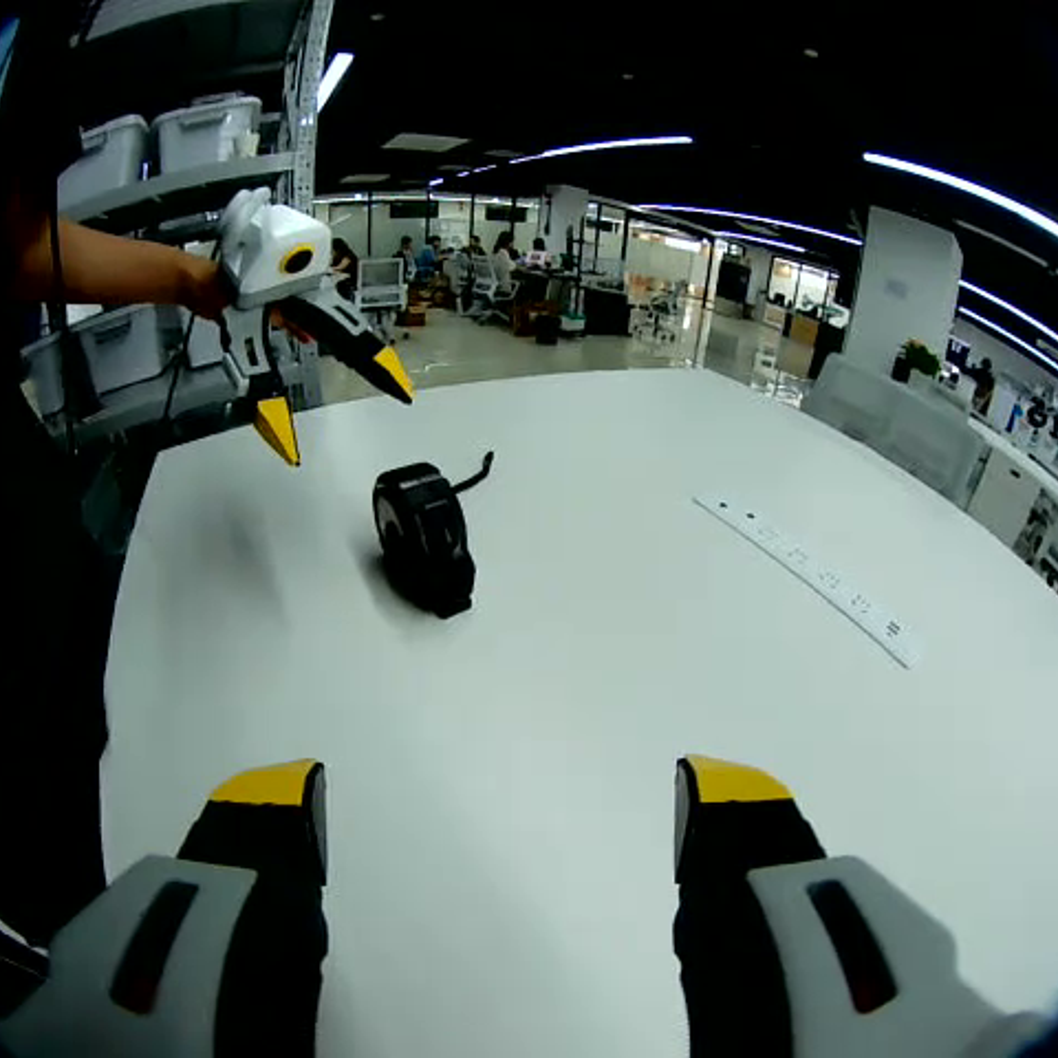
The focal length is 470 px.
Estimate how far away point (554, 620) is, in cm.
32.2
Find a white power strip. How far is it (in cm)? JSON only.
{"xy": [884, 629], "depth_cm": 31.7}
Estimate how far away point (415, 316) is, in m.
4.466
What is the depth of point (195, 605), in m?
0.307
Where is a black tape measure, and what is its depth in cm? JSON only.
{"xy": [419, 523], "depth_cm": 29.0}
